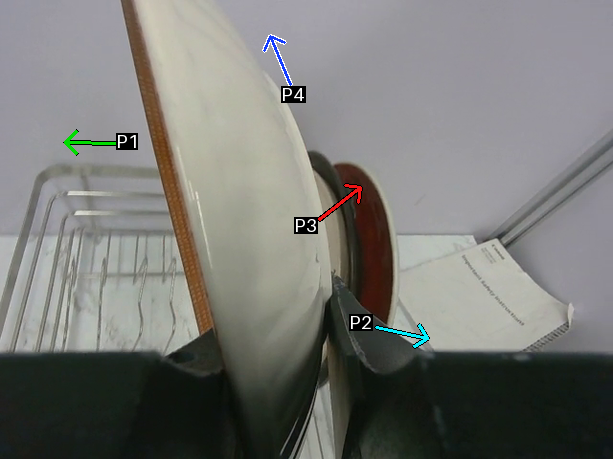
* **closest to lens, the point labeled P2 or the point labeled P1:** the point labeled P1
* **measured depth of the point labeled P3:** 31 centimetres
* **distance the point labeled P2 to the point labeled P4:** 41 centimetres
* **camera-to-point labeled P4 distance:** 30 centimetres
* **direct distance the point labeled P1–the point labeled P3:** 28 centimetres
